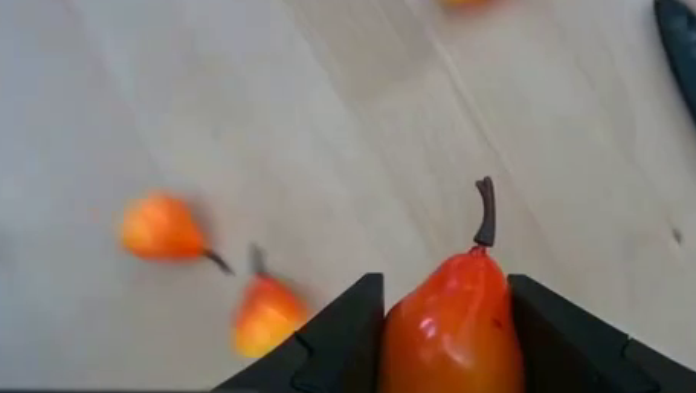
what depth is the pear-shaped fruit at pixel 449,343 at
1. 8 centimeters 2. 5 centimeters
1
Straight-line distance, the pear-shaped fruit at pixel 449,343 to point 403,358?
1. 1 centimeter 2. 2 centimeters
1
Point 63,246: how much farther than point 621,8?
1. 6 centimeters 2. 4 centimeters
1
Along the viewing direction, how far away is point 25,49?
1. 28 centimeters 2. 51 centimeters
1
